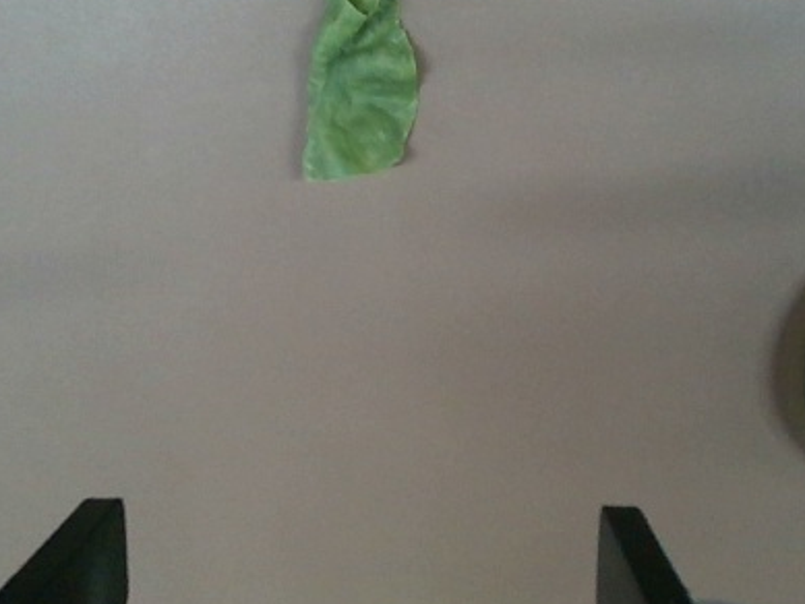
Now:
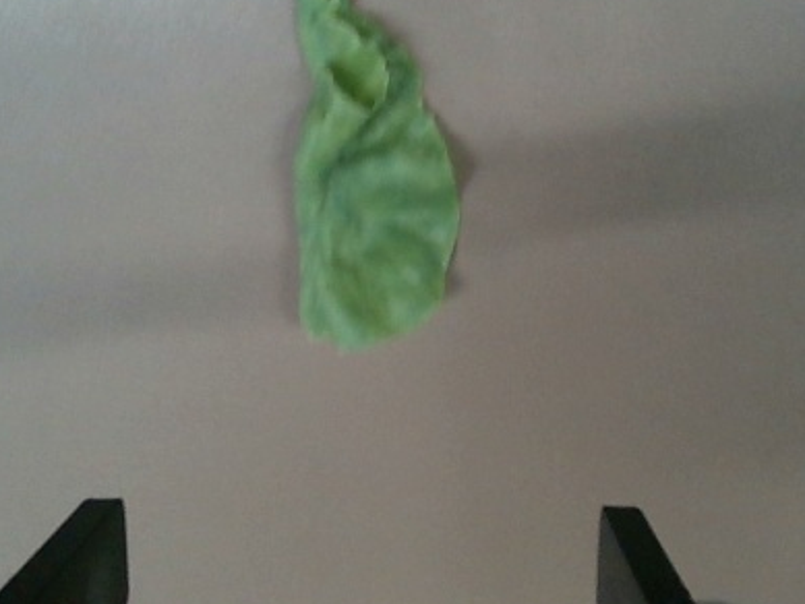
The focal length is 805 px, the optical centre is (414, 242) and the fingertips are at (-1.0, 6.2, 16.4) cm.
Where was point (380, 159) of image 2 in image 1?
[368, 55]
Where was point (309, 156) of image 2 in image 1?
[322, 45]
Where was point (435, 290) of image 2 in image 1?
[397, 151]
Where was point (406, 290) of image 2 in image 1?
[379, 145]
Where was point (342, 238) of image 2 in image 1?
[337, 109]
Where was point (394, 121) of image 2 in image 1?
[379, 32]
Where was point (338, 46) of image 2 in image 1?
out of view
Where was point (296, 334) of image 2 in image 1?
[298, 179]
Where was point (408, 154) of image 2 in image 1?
[388, 53]
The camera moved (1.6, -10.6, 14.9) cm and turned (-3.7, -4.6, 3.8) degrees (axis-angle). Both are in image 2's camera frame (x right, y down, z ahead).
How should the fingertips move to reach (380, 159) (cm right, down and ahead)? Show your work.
In image 1: (368, 55)
Lens distortion: small
Corrected for the turn = (368, 55) rotated by (3.7, 4.6, -3.8) degrees = (418, 1)
Parallax in y = 1 - 159 = -158 px
Pixels from centre = 1 - 242 = -241 px
Depth = (focal length * move down - pixels from centre * move ahead) / parallax = (805 * (-10.6) - (-241) * 14.9) / (-158) = (-8533 - (-3590.9)) / (-158) = -4942.1 / (-158) = 31.3 cm
Right of the camera = (x - centre x) * depth / focal length = (380 - 414) * 31.3 / 805 = -1.3 cm
Down from the camera = (y - centre y) * depth / focal length = (159 - 242) * 31.3 / 805 = -3.2 cm
From the fingertips = (right, down, depth) - fingertips = (-1.3, -3.2, 31.3) - (-1.0, 6.2, 16.4) = (-0.3, -9.4, 14.9) cm
Between the fingers? no
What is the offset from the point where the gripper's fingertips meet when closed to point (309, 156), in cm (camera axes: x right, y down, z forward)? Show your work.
In image 1: (322, 45)
Lens distortion: small
Corrected for the turn = (322, 45) rotated by (3.7, 4.6, -3.8) degrees = (371, -5)
Parallax in y = -5 - 156 = -161 px
Pixels from centre = -5 - 242 = -247 px
Depth = (focal length * move down - pixels from centre * move ahead) / parallax = (805 * (-10.6) - (-247) * 14.9) / (-161) = (-8533 - (-3680.3)) / (-161) = -4852.7 / (-161) = 30.1 cm
Right of the camera = (x - centre x) * depth / focal length = (309 - 414) * 30.1 / 805 = -3.9 cm
Down from the camera = (y - centre y) * depth / focal length = (156 - 242) * 30.1 / 805 = -3.2 cm
From the fingertips = (right, down, depth) - fingertips = (-3.9, -3.2, 30.1) - (-1.0, 6.2, 16.4) = (-2.9, -9.4, 13.7) cm
Between the fingers? no
